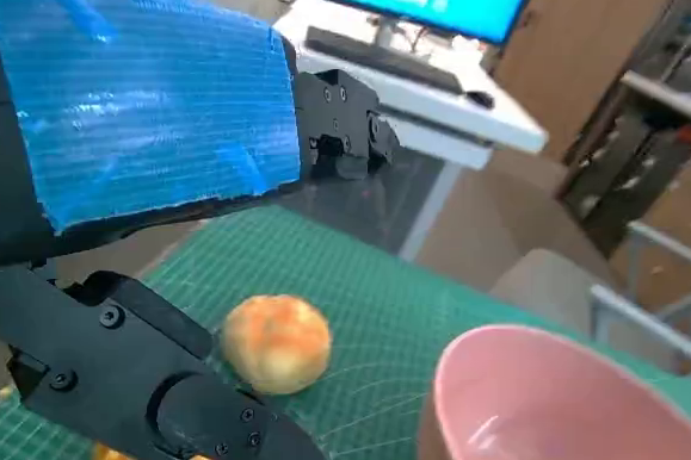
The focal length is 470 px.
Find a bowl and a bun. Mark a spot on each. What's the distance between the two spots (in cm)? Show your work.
Bowl: at (548, 449), depth ~ 33.4 cm
Bun: at (276, 342), depth ~ 31.2 cm
Offset in the image plane ~ 21.0 cm
Depth offset = 33.4 - 31.2 = 2.2 cm
Distance = sqrt(offset in the image plane**2 + depth offset**2) = sqrt(21.0**2 + 2.2**2) = 21.1 cm
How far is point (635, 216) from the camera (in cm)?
250.6
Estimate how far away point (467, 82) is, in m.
1.28
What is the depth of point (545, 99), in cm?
356.6
